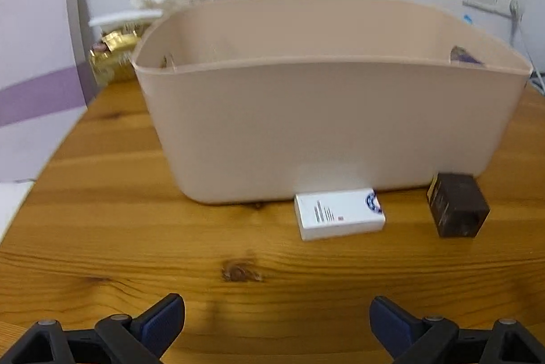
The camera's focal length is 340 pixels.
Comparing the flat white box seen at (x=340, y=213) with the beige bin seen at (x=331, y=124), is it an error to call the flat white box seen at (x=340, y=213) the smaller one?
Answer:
no
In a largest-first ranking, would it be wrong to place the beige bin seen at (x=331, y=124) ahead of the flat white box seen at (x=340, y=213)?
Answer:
no
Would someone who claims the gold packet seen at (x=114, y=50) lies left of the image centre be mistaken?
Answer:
no
